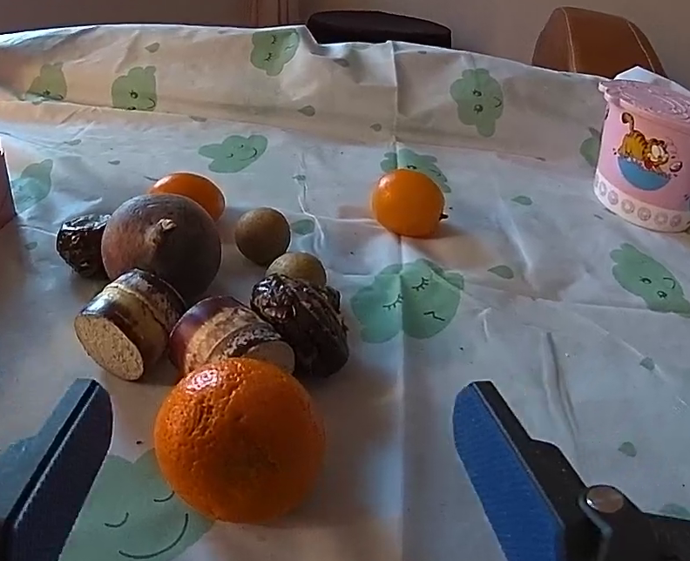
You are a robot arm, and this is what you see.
- which one is more distant point 461,36 or the tablecloth @ 536,253
1: point 461,36 2: the tablecloth @ 536,253
- 1
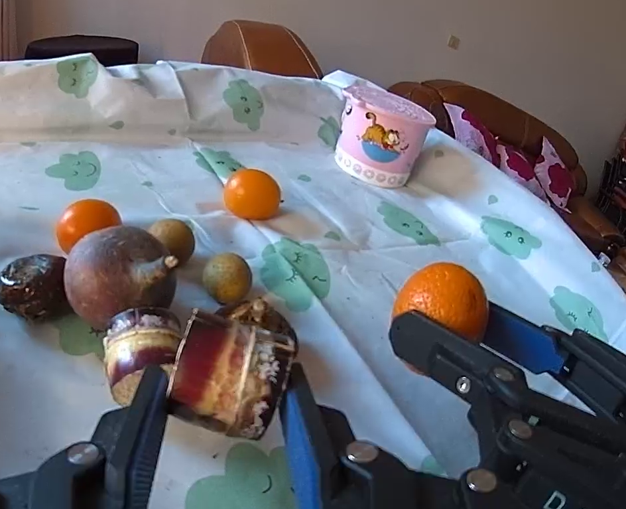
- which one is more distant the lidded cup @ 384,142 or point 429,88
1: the lidded cup @ 384,142 2: point 429,88
- 2
